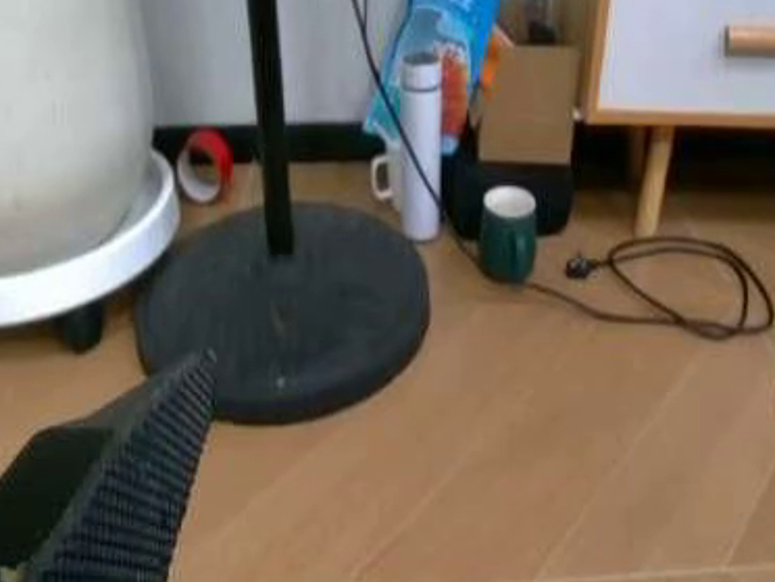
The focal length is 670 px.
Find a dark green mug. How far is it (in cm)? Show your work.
Location: (507, 234)
Edges: (480, 235), (536, 235)
Span in the image = 536 − 480 = 56 px
Physical span ≈ 8.6 cm
Distance from the camera = focal length × physical span / span in the image = 670 × 8.6 / 56 = 102.9 cm
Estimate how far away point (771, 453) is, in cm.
82.5
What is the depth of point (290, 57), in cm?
128.3
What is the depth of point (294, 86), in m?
1.308
